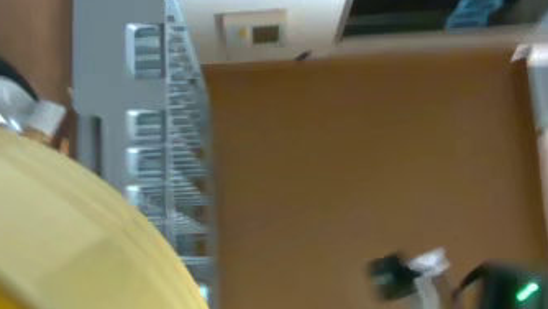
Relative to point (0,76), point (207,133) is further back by 28.8 inches.
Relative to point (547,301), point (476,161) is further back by 25.7 inches.
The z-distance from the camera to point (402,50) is 46.8 inches.
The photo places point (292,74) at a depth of 45.8 inches.
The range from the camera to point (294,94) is 45.4 inches.
